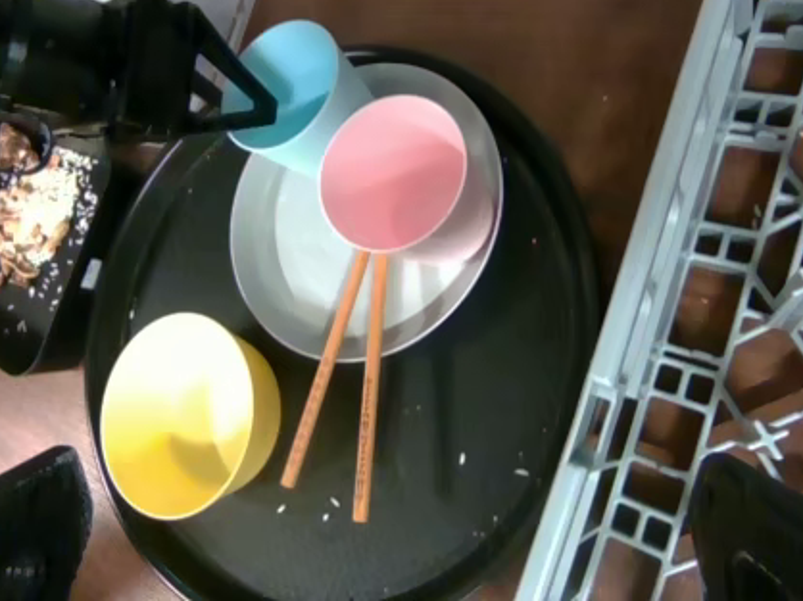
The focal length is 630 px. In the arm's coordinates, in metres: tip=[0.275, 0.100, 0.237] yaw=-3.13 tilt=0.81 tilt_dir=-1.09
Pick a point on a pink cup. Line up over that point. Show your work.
Pink cup: at (406, 196)
Spot straight below the gripper: (559, 452)
Gap right in the image: about -0.067 m
Gap up in the image: about 0.114 m
Image right, in the arm's axes = (cos(yaw), sin(yaw)) = (cos(-3.13), sin(-3.13)) = (-1.000, -0.012)
Image up, in the arm's axes = (-sin(yaw), cos(yaw)) = (0.012, -1.000)
Move = gap right * image right + gap up * image up = -0.067 * (-1.000, -0.012) + 0.114 * (0.012, -1.000) = (0.068, -0.113) m
Goal = tip + move = (0.275, 0.100) + (0.068, -0.113) = (0.343, -0.013) m
Distance to move = sqrt(0.068^2 + (-0.113)^2) = 0.132 m
Lined up before moving (within 0.02 m)? 0.132 >= 0.02, so no
